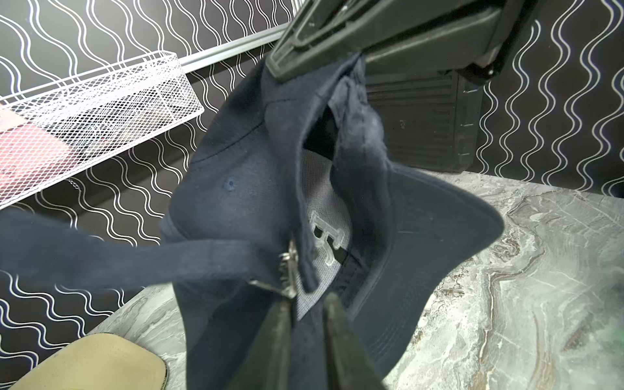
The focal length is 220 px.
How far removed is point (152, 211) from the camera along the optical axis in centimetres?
53.4

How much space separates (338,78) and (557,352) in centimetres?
40.2

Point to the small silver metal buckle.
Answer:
[287,266]

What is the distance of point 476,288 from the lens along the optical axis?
13.10 inches

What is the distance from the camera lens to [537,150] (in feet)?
1.517

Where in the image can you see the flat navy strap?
[136,263]

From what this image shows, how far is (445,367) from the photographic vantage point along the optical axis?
0.275m

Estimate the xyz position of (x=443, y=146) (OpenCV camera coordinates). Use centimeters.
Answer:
(31.6, -8.3, 50.7)

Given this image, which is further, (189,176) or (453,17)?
(189,176)

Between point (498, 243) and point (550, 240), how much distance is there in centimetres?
7.2

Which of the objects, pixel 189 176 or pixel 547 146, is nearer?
pixel 189 176

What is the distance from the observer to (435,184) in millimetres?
83

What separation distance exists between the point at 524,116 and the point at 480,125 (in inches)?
2.88

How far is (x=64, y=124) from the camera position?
0.322m

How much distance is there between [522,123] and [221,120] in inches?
23.55

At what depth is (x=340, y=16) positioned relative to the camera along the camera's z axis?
7.8 cm

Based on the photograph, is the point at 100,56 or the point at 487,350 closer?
the point at 487,350

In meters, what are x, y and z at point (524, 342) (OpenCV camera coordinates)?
(0.271, 0.184, 0.272)

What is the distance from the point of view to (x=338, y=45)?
0.246 ft
